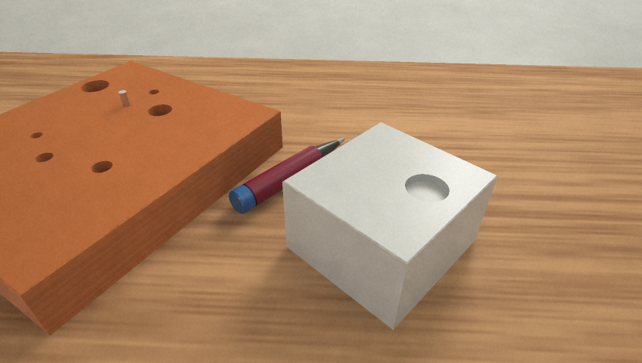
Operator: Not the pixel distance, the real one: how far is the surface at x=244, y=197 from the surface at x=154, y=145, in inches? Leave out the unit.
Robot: 2.4
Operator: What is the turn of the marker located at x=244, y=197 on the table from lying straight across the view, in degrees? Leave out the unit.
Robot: 46
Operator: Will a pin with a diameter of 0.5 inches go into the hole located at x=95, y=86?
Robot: Yes.
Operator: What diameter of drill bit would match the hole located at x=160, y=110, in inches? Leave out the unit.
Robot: 0.6
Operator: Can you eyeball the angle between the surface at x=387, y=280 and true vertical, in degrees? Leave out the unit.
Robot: 0
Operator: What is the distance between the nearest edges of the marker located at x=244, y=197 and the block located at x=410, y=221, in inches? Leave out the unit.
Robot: 1.2
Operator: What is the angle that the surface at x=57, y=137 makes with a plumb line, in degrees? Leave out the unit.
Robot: 90
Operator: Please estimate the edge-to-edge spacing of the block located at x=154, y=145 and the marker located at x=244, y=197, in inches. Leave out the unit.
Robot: 0.4
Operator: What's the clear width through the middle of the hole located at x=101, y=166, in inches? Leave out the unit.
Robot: 0.4
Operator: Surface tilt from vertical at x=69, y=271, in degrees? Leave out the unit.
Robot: 0
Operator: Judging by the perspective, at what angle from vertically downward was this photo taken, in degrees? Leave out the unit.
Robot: 51
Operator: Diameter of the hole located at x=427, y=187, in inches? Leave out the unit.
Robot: 0.8
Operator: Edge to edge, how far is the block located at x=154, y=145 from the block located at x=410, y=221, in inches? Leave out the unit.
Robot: 2.2
